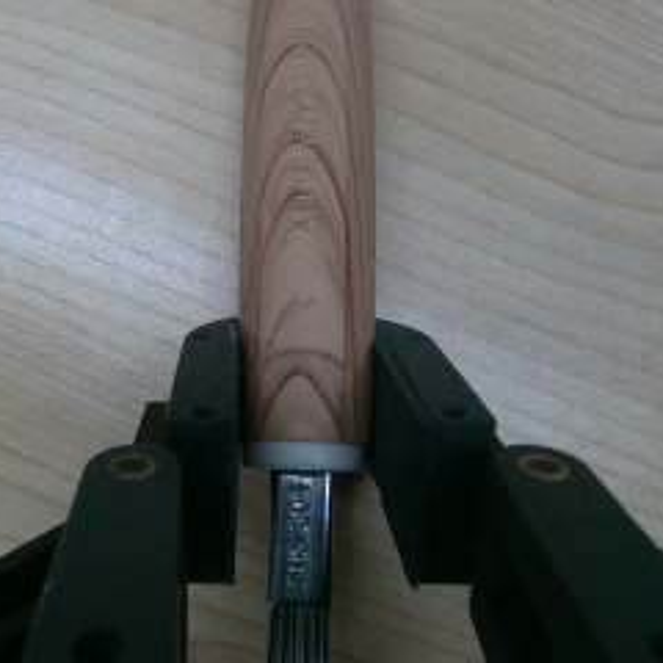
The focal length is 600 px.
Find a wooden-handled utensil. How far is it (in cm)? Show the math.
Pixel: (305, 208)
Edge pixels: (244, 330), (371, 330)
Size in the image = 371 - 244 = 127 px
Actual size ≈ 1.9 cm
Depth = focal length * actual size / size in the image = 600 * 1.9 / 127 = 9.0 cm
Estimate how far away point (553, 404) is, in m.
0.11
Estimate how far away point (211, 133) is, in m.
0.12
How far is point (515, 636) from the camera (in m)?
0.07
